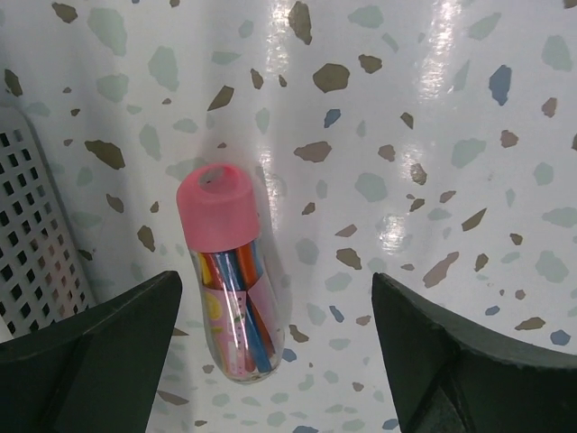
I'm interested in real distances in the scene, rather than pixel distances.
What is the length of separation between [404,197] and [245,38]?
125 mm

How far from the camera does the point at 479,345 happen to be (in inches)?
2.86

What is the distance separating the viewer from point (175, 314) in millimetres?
140

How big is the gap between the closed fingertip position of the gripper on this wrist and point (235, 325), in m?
0.070

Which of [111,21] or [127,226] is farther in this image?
[127,226]

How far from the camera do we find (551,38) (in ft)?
0.566

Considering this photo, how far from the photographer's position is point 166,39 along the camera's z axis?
7.16 inches

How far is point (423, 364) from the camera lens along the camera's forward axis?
3.56 inches

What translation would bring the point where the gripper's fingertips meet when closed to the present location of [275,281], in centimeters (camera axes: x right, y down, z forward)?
(-0.5, 1.8, 9.3)

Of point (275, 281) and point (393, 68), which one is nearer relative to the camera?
point (393, 68)

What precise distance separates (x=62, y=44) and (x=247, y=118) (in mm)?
105

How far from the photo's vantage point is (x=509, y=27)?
0.172 m

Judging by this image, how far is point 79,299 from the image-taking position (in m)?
0.223

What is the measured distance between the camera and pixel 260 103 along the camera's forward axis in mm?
193

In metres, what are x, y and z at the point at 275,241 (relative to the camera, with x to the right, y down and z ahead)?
(-0.012, 0.014, 0.228)

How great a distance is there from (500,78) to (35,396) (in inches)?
8.72

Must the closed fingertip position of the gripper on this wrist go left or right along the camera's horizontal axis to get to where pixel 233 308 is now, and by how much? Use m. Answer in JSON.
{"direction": "left", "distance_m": 0.026}

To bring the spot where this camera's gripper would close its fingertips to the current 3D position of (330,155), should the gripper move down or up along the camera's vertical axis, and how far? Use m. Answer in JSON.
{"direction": "up", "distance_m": 0.061}

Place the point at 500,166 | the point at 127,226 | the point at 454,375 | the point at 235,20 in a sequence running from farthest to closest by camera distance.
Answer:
the point at 127,226 > the point at 500,166 > the point at 235,20 > the point at 454,375

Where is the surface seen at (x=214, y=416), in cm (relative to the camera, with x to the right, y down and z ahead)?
(-6.9, 17.0, 30.2)

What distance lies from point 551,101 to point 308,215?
5.71 inches

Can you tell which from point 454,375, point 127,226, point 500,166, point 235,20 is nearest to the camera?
point 454,375

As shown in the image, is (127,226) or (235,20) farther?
(127,226)

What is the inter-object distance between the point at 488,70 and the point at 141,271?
24.4cm

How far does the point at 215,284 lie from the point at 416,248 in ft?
0.416

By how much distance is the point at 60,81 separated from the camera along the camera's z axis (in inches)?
7.61

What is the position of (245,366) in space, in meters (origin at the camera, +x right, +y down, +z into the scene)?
(-0.029, 0.089, 0.212)
